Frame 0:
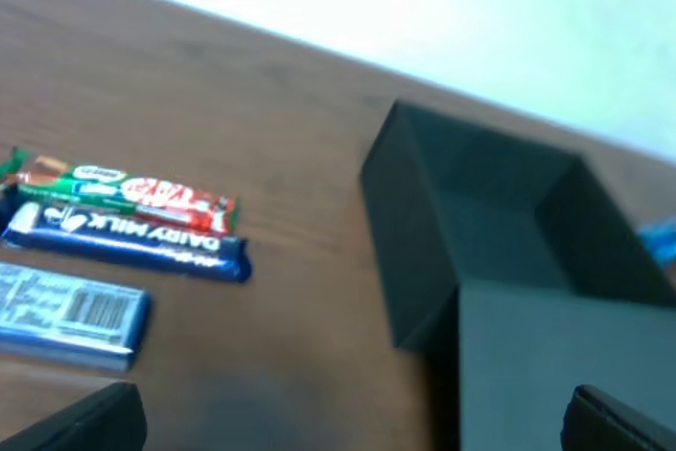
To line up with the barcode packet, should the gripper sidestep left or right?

left

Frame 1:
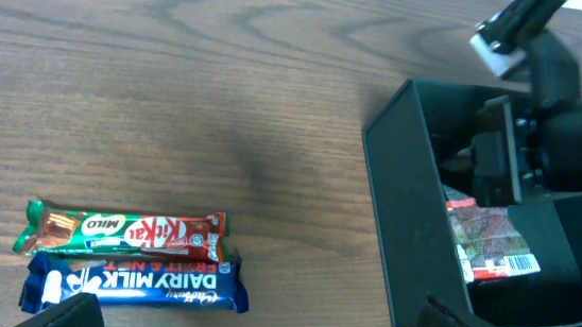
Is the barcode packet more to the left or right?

right

